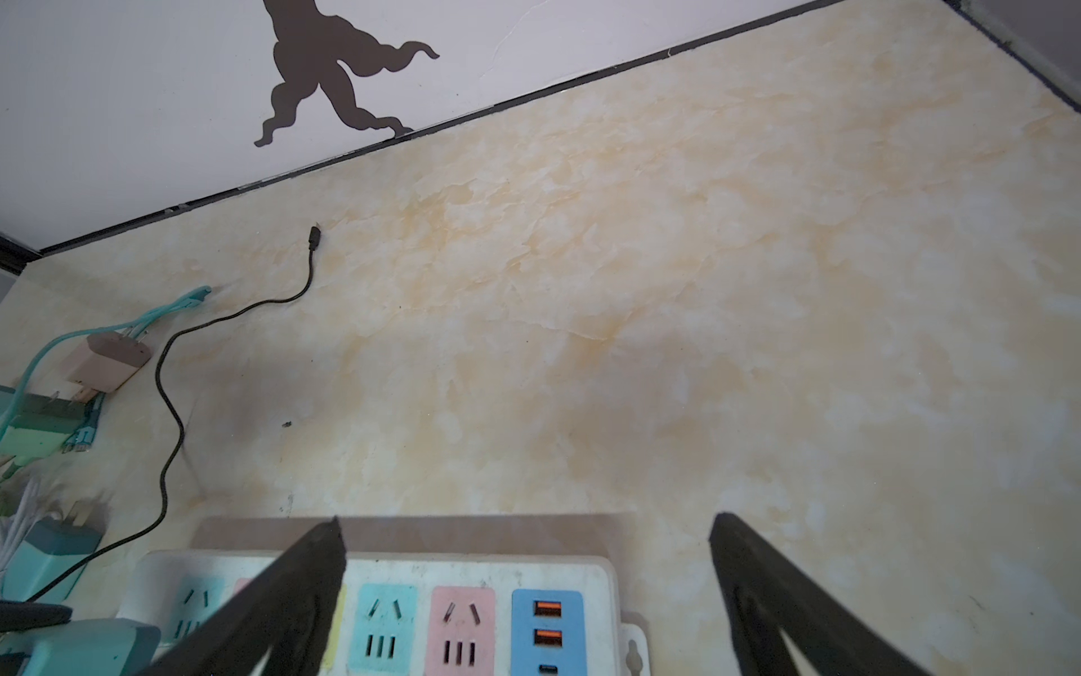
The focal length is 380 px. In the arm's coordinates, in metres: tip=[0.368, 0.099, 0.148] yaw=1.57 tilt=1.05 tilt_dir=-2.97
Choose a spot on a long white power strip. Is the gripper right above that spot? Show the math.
Long white power strip: at (445, 613)
Spot straight below the gripper: (587, 553)
Error right in the picture ≈ -0.070 m
Error up in the picture ≈ -0.023 m
Picture right, in the arm's axes = (cos(yaw), sin(yaw)) = (cos(1.57), sin(1.57)) = (0.001, 1.000)
Picture up, in the arm's axes = (-sin(yaw), cos(yaw)) = (-1.000, 0.001)
Move = error right × picture right + error up × picture up = -0.070 × (0.001, 1.000) + (-0.023) × (-1.000, 0.001) = (0.023, -0.070) m
New position = tip + move = (0.368, 0.099) + (0.023, -0.070) = (0.391, 0.029) m
Length of the move = √(0.023² + (-0.070)²) = 0.074 m
Lined up (within 0.02 m)? 0.074 ≥ 0.02, so no
